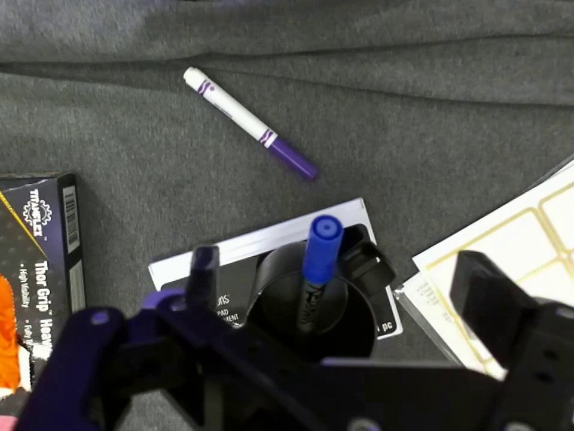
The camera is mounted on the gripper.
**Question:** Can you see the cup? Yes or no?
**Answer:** yes

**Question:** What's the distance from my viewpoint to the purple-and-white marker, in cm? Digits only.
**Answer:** 36.0

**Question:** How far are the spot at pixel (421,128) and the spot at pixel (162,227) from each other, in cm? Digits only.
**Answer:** 23.7

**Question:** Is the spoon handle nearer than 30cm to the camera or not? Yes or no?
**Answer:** not in this picture

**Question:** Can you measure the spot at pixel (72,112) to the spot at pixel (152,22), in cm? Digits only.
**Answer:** 11.1

